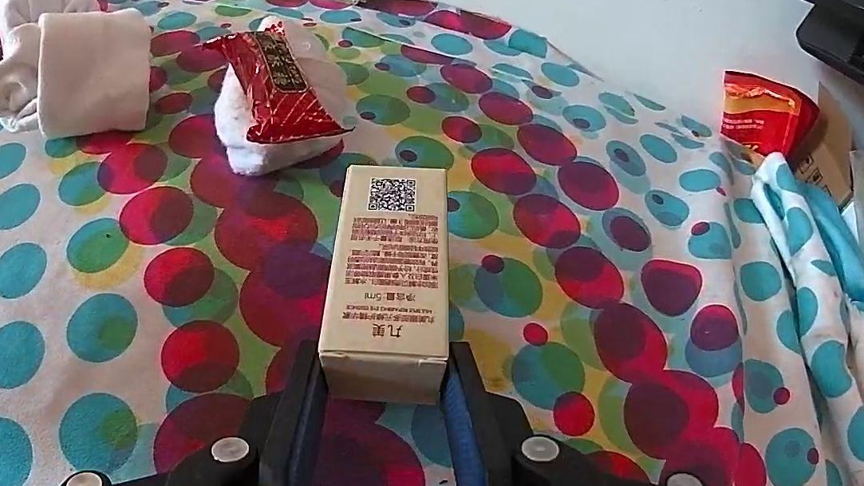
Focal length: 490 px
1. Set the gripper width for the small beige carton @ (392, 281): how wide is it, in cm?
The breadth of the small beige carton @ (392, 281) is about 2.9 centimeters.
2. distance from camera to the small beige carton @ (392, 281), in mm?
The range from the camera to the small beige carton @ (392, 281) is 115 millimeters.
